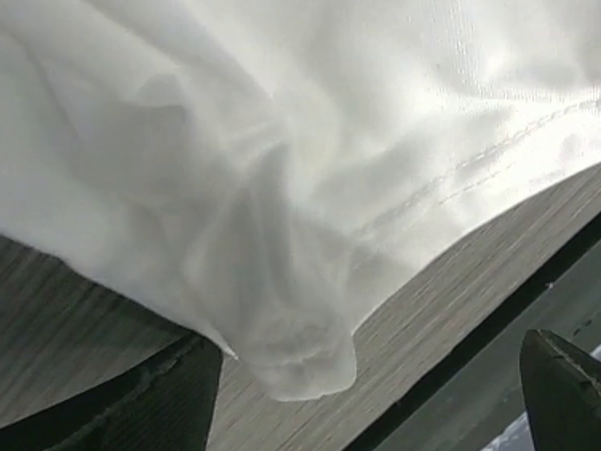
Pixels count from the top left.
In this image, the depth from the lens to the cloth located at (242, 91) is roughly 90mm.
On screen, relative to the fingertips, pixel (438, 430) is lower.
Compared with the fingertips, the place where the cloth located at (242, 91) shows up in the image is higher.
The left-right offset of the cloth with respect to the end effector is 17mm left.
